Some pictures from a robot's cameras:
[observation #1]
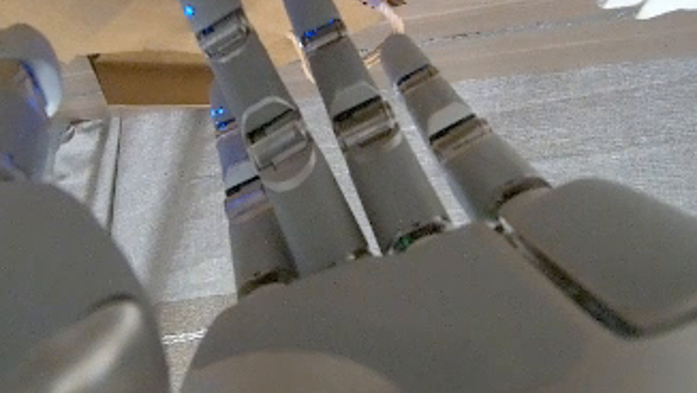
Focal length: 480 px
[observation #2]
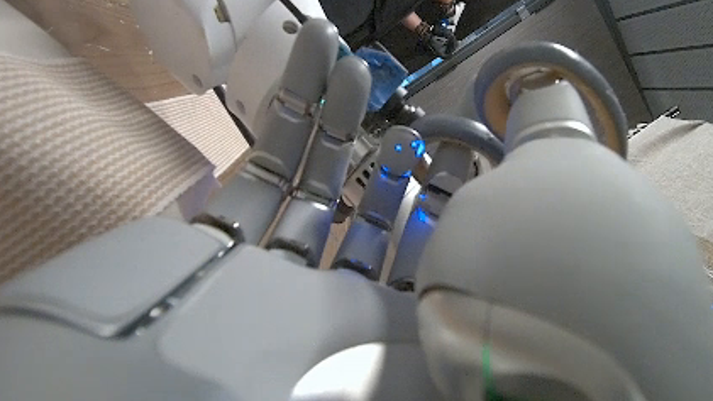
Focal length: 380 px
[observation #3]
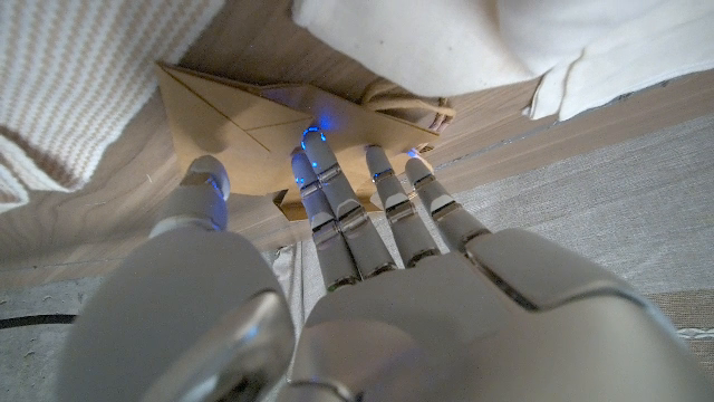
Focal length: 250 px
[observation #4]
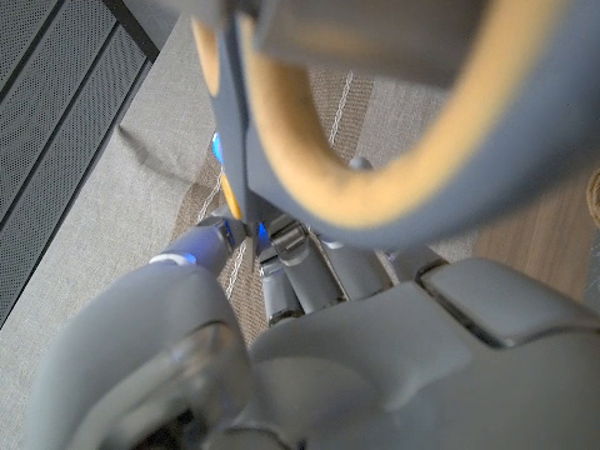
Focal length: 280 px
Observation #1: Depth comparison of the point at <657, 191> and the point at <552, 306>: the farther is the point at <657, 191>.
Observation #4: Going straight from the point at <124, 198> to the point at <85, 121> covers 94.6 cm.
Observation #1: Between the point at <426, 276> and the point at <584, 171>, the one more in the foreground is the point at <426, 276>.
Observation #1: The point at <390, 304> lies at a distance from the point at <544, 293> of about 2.0 cm.
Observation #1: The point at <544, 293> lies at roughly 6.8 cm from the camera.
